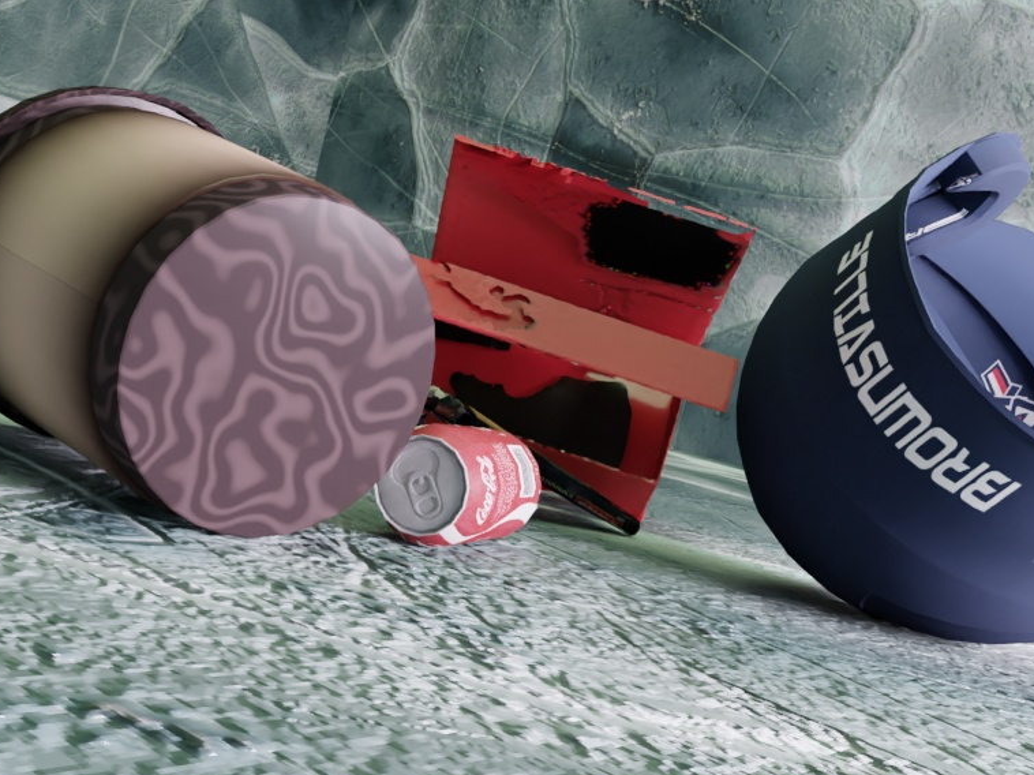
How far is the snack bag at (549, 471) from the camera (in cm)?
77.6
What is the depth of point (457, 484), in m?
0.543
